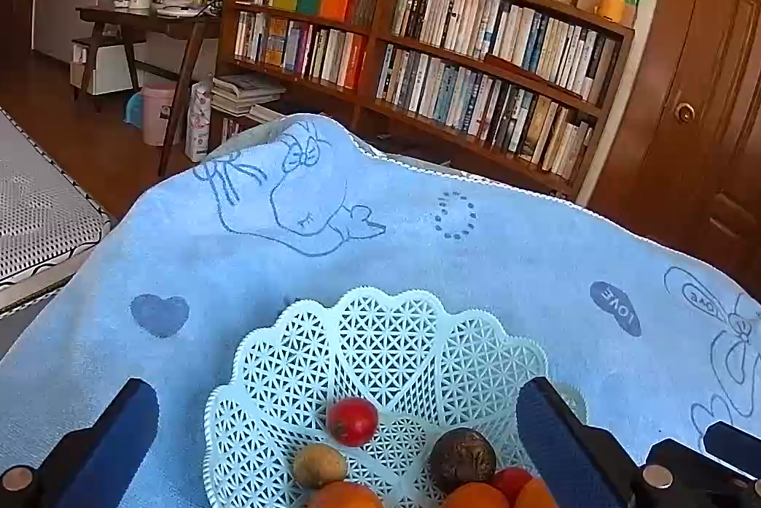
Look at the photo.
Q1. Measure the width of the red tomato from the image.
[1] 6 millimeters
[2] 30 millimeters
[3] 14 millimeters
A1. [2] 30 millimeters

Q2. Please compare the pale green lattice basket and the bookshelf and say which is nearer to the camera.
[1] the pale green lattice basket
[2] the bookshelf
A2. [1] the pale green lattice basket

